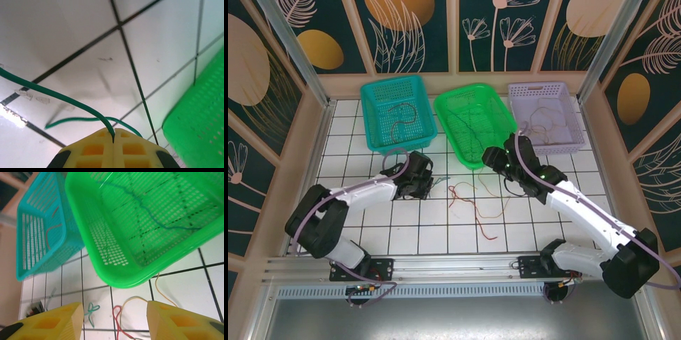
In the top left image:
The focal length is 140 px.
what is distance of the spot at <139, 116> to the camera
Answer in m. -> Roughly 0.186 m from the viewpoint.
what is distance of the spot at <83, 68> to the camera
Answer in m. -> Roughly 0.108 m from the viewpoint.
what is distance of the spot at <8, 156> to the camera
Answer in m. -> Roughly 0.109 m from the viewpoint.
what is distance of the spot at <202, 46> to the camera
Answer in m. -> Roughly 0.186 m from the viewpoint.
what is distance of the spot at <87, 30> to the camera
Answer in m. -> Roughly 0.095 m from the viewpoint.
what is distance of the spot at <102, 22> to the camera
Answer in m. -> Roughly 0.098 m from the viewpoint.
